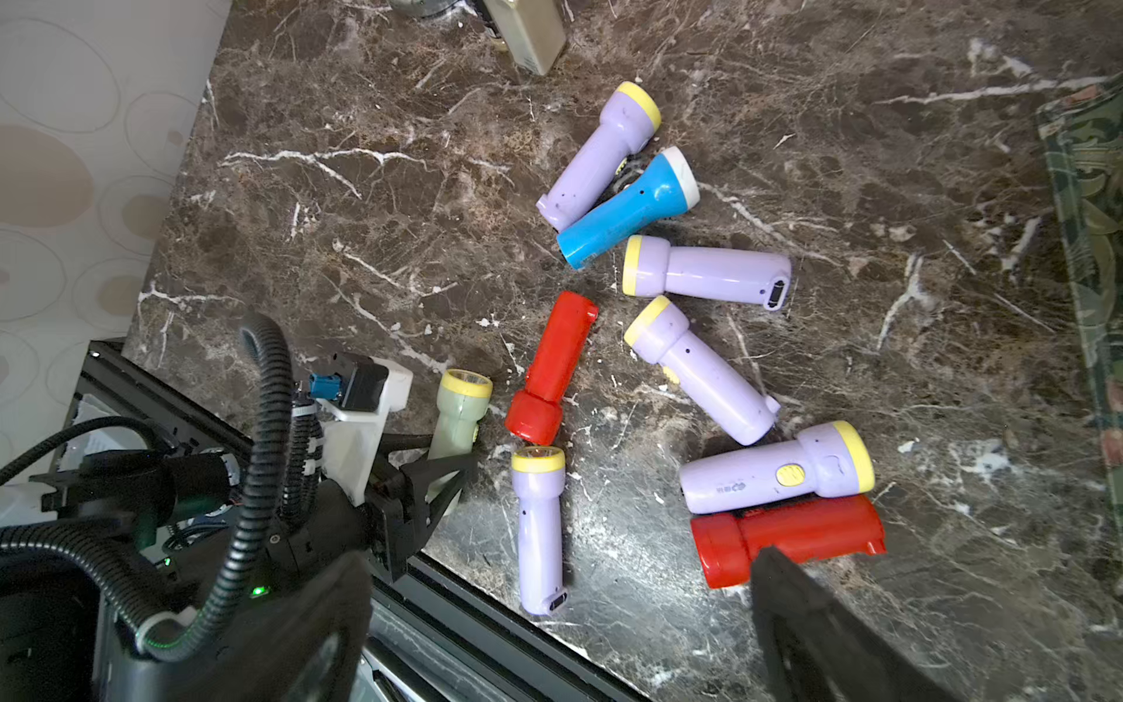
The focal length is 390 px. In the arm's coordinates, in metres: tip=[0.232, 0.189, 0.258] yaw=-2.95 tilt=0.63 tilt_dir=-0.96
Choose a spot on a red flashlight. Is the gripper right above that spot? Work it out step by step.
Red flashlight: pixel (532, 422)
Where the gripper would land: (643, 444)
Gap right in the picture ≈ -0.084 m
Gap up in the picture ≈ 0.017 m
Picture right, in the arm's axes = (cos(yaw), sin(yaw)) = (cos(-2.95), sin(-2.95)) = (-0.982, -0.190)
Picture up, in the arm's axes = (-sin(yaw), cos(yaw)) = (0.190, -0.982)
Move = gap right · picture right + gap up · picture up = -0.084 · (-0.982, -0.190) + 0.017 · (0.190, -0.982) = (0.086, -0.001) m
New position = tip + move = (0.232, 0.189) + (0.086, -0.001) = (0.318, 0.188) m
Distance to move = √(0.086² + (-0.001)²) = 0.086 m
Lined up (within 0.02 m)? 0.086 ≥ 0.02, so no
